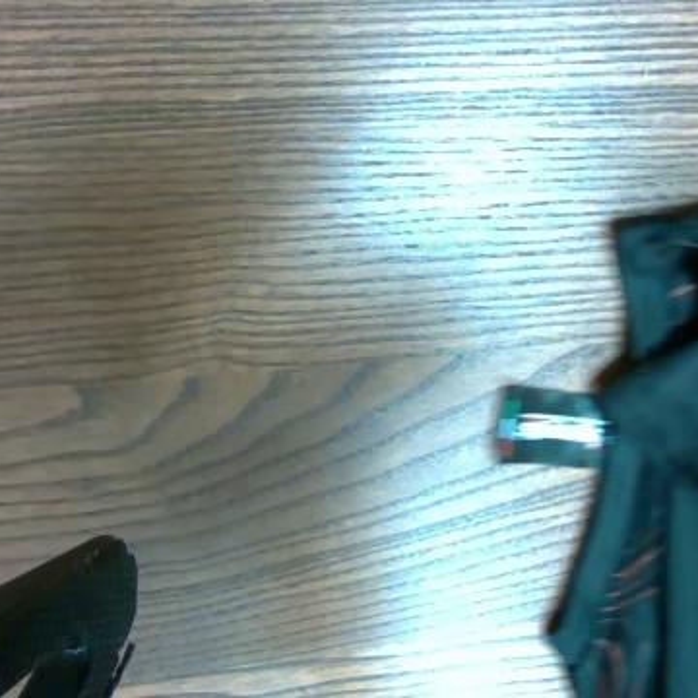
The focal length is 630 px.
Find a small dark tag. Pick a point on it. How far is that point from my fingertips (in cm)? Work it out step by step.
Where the fingertips would meet: at (429, 574), depth: about 9.5 cm
Small dark tag: at (553, 427), depth: about 24.4 cm
Ahead = object depth - fingertip depth = 24.4 - 9.5 = 14.9 cm
Right of the fingertips: about 4.6 cm
Down from the fingertips: about -0.4 cm
Straight-line distance = sqrt(ahead^2 + right^2 + down^2) = sqrt(14.9^2 + 4.6^2 + (-0.4)^2) = 15.6 cm
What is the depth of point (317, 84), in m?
0.203
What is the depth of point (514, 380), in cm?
23.7
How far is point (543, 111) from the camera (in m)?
0.216
